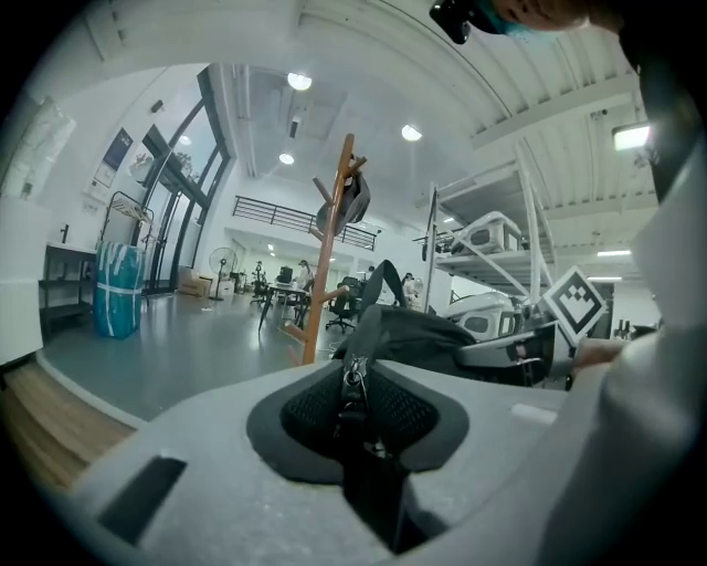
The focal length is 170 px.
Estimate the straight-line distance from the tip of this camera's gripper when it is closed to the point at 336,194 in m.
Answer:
0.478

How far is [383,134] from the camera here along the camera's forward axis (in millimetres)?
3647

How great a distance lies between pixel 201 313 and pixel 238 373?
82.86 inches

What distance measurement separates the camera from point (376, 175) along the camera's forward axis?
522.9 cm

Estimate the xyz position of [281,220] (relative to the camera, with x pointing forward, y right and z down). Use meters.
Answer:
(5.621, -2.632, -2.167)

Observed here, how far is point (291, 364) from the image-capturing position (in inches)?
65.18

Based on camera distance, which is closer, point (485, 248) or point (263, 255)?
point (485, 248)

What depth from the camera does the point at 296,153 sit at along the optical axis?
451.2 cm

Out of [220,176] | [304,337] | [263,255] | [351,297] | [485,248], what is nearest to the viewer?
[304,337]

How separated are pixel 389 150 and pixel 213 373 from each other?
19.688 feet

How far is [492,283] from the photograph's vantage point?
51.12 inches

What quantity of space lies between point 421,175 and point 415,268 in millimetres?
3122

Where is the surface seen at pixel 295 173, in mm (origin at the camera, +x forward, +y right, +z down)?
(5439, -2164, -3996)

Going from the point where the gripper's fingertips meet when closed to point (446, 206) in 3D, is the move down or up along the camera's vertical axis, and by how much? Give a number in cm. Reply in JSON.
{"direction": "up", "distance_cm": 56.9}

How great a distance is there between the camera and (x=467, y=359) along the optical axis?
157 millimetres

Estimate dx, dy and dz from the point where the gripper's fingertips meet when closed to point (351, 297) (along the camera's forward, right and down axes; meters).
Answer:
(3.175, -0.043, 0.301)

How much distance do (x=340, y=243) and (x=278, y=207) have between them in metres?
2.682

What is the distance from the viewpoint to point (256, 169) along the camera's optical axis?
201.85 inches

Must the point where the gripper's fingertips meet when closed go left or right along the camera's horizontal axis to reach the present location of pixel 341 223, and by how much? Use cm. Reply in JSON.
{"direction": "left", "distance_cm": 4.2}

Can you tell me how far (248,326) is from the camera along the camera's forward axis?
2.489 meters

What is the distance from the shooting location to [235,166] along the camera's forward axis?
13.606 feet

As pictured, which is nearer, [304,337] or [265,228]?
[304,337]

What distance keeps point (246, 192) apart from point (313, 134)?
10.535ft

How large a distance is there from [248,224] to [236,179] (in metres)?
1.663

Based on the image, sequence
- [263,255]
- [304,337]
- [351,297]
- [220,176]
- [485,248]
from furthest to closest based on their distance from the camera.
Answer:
[263,255] → [220,176] → [351,297] → [485,248] → [304,337]

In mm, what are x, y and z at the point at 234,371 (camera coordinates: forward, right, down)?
(1240, -1096, 851)

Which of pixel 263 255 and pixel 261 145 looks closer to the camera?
pixel 261 145
